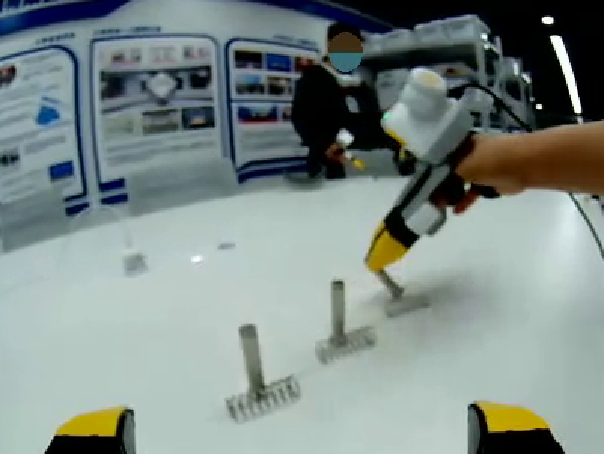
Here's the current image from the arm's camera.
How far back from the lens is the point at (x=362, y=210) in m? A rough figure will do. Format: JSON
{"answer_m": 0.80}
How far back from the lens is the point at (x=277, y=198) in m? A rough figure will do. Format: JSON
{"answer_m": 1.04}
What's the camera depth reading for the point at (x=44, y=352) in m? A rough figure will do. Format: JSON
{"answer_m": 0.24}
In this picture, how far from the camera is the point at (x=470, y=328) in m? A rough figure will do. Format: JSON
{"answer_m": 0.27}
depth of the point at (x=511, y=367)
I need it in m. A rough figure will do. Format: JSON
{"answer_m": 0.20}
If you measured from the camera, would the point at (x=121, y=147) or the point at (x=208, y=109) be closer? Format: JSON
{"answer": "point at (x=121, y=147)"}
